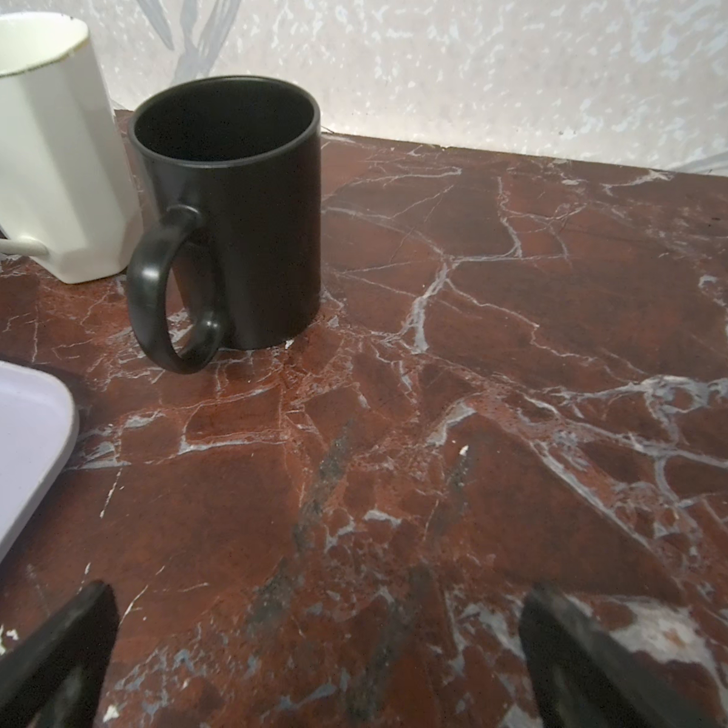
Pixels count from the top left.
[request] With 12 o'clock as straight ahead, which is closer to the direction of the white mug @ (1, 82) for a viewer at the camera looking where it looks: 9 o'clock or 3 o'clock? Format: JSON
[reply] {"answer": "9 o'clock"}
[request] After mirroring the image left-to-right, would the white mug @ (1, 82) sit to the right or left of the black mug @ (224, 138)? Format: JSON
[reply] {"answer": "right"}
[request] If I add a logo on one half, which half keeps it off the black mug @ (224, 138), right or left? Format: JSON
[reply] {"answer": "right"}
